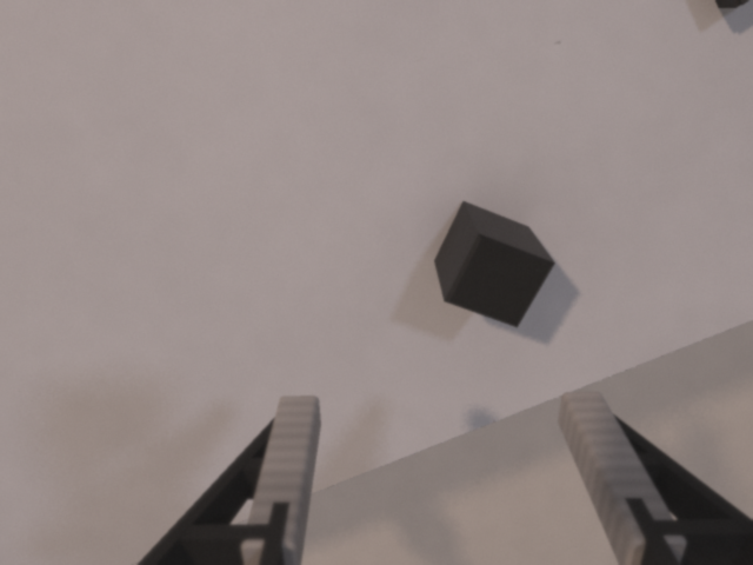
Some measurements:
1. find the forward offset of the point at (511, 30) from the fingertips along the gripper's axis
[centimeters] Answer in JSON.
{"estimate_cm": 7.9}
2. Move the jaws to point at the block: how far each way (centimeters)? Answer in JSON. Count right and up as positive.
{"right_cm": 1.8, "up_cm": 0.9}
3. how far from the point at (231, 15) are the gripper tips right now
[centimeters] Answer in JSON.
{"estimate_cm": 11.6}
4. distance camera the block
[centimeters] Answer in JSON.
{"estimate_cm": 14.8}
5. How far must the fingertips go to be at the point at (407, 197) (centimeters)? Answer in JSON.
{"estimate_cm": 8.0}
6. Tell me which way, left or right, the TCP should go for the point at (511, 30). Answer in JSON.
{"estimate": "right"}
